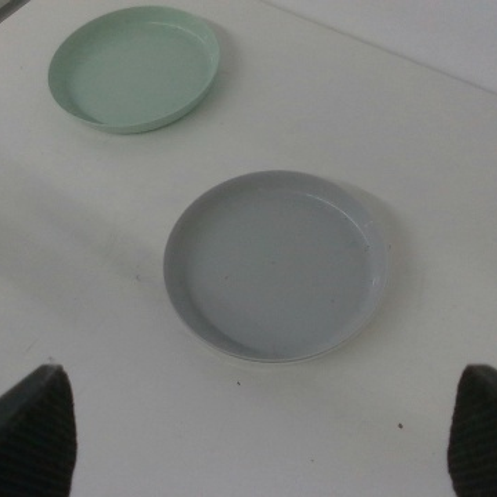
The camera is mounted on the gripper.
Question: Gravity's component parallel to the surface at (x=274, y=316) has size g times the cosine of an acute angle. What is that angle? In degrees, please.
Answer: 90

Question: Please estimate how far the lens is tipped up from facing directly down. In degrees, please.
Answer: 34

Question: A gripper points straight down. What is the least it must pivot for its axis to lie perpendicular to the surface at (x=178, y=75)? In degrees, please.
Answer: 0

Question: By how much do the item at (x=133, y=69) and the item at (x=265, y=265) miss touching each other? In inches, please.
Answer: 4.1

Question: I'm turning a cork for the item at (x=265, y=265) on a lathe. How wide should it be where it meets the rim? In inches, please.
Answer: 6.8

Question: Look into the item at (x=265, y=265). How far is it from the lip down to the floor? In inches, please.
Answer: 0.5

